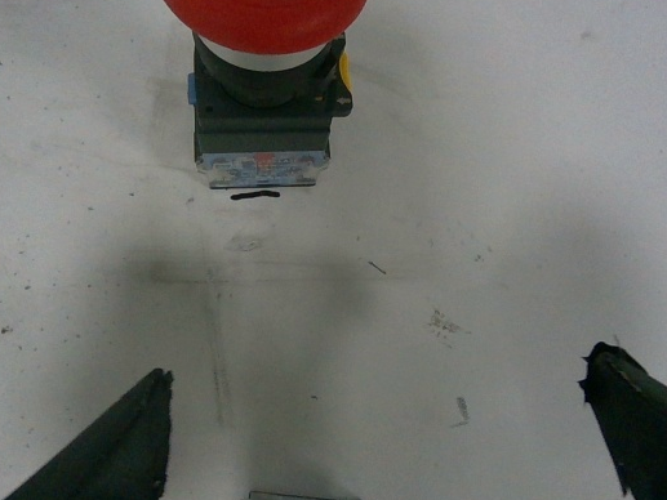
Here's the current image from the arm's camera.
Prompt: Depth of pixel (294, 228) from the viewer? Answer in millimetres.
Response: 157

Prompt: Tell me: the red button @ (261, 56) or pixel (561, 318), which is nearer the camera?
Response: red button @ (261, 56)

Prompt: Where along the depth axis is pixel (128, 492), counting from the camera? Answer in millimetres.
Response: 79

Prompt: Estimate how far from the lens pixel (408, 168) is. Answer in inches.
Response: 6.6

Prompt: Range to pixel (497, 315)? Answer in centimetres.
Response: 15.9

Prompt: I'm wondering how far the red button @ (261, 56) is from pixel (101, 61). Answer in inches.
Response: 3.7

